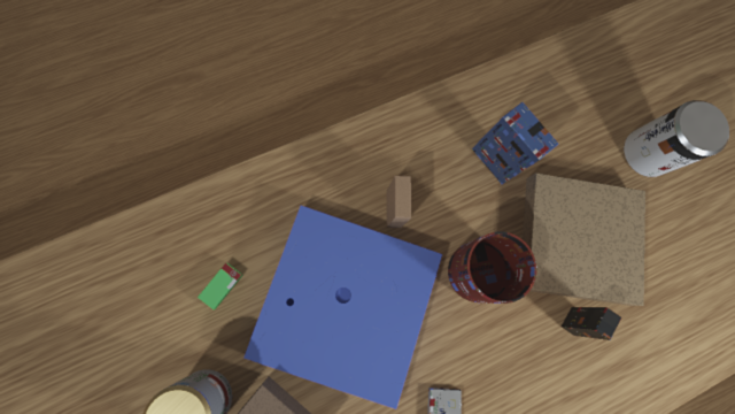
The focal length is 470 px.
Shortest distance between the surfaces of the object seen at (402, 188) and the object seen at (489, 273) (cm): 8
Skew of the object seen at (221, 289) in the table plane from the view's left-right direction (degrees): 53
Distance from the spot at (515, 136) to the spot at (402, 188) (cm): 15
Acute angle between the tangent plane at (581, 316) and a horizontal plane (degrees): 90
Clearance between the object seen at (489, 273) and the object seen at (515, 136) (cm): 9
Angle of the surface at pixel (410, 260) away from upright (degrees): 90
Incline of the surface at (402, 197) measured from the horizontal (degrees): 0
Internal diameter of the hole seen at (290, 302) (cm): 1
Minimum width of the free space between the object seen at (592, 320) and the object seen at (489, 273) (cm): 9
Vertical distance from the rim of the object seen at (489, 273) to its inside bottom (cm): 8
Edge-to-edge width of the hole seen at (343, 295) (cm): 2
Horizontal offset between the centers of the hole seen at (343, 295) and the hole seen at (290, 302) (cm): 7
